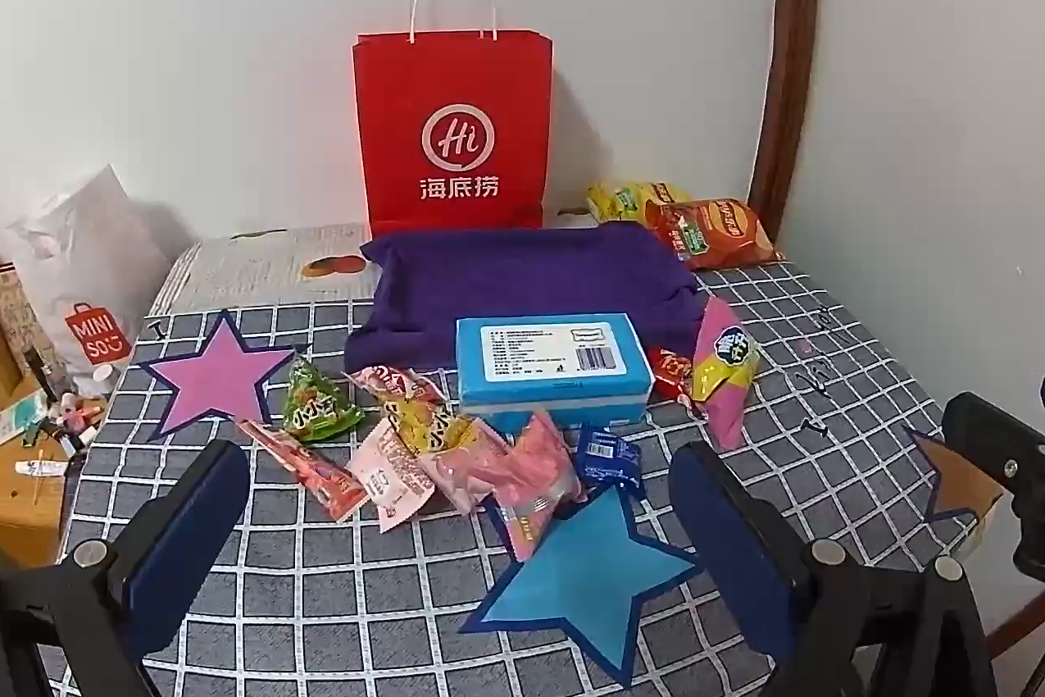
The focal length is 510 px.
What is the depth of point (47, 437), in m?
0.561
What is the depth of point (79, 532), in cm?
29.2
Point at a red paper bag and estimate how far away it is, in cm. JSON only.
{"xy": [452, 107], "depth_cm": 54.4}
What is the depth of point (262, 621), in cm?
26.2
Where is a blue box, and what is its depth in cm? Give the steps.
Position in the image: (584, 369)
Edge pixels: (459, 376), (650, 370)
Size in the image = sqrt((650 - 459)^2 + (376 - 370)^2) = 191 px
True size ≈ 15.5 cm
Depth = focal length * true size / size in the image = 510 * 15.5 / 191 = 41.4 cm
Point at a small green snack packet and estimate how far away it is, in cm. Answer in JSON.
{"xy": [315, 410], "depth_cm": 39.9}
